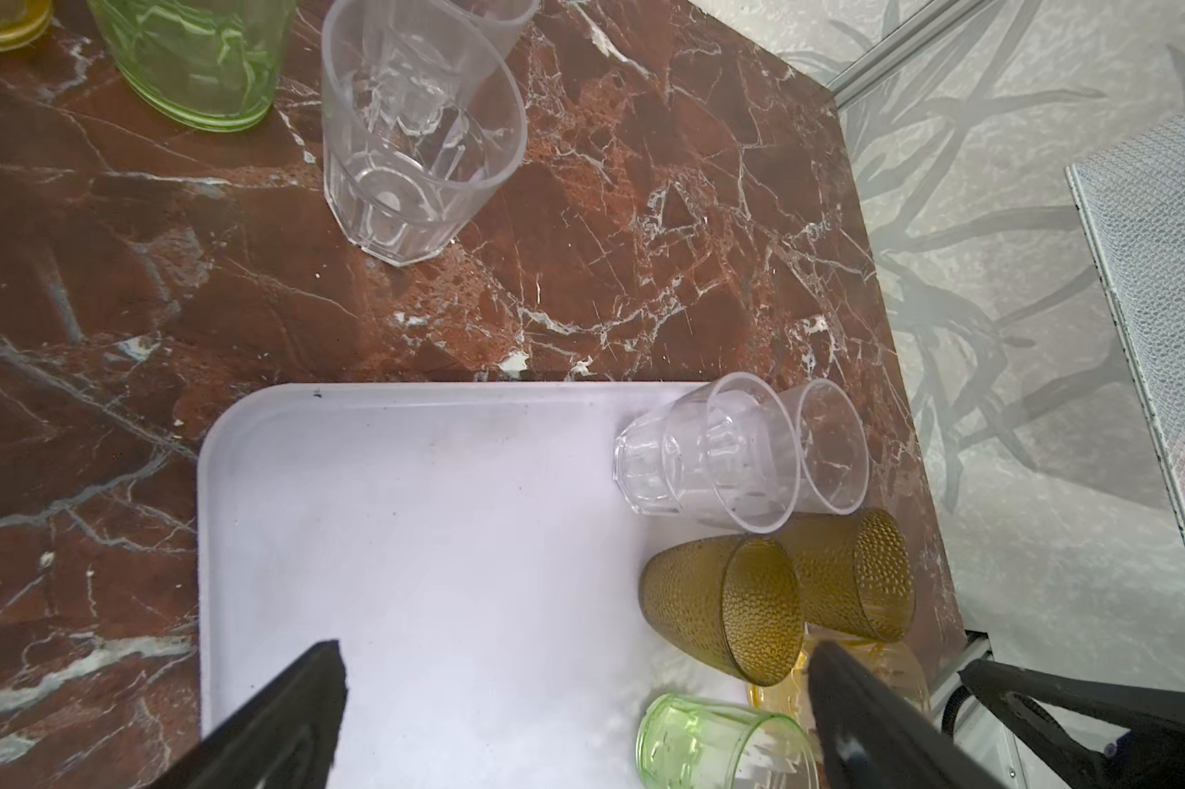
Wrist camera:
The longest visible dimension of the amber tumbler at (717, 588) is 9.1 cm.
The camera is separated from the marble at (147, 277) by 19.8 cm.
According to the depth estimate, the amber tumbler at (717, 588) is 24.1 cm from the camera.
